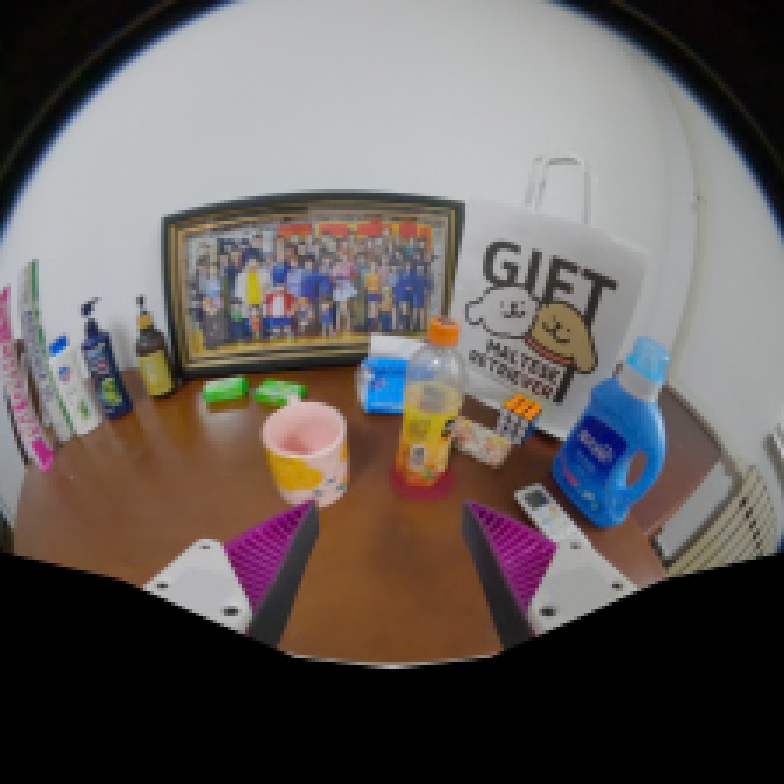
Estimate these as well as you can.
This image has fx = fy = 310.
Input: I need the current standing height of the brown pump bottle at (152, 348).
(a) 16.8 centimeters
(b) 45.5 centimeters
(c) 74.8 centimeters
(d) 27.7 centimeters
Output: a
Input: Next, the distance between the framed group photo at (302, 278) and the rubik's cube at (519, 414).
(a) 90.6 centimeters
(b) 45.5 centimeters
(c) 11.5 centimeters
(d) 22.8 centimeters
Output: b
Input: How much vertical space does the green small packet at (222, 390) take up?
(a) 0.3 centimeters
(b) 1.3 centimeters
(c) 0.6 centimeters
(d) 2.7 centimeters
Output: d
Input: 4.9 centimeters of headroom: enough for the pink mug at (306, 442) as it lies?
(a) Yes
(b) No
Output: b
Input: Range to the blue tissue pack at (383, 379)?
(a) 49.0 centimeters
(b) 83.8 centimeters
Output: a
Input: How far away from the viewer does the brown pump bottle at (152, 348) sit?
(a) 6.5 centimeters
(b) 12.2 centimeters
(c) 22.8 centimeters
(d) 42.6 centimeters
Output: d
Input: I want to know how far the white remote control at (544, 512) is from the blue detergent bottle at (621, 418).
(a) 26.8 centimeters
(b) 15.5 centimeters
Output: b
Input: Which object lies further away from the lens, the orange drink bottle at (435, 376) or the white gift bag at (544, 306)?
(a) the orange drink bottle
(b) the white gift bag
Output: b
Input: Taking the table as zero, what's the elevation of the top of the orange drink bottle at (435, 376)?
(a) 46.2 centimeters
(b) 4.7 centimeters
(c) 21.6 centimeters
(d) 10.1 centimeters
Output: c
